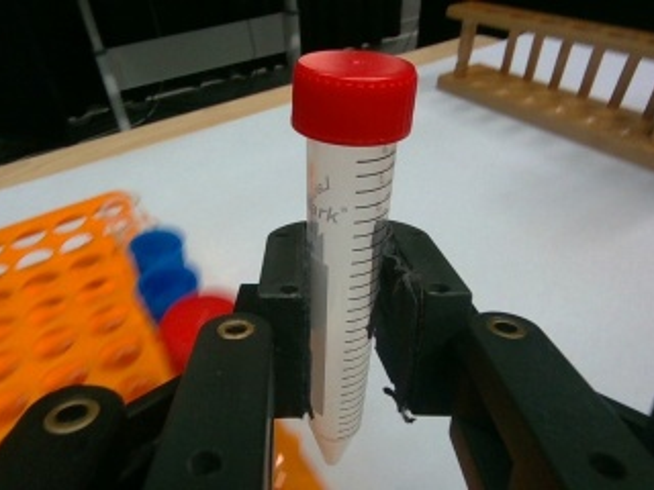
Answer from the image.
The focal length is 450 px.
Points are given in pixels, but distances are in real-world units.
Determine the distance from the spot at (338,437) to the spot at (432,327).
approximately 52mm
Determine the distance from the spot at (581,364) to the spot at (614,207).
approximately 157mm
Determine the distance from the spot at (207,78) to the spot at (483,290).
approximately 2199mm
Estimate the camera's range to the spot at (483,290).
approximately 269mm
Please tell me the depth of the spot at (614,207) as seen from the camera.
approximately 331mm
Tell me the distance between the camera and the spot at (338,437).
approximately 112mm
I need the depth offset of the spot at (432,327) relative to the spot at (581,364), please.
approximately -153mm
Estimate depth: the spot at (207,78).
approximately 2175mm
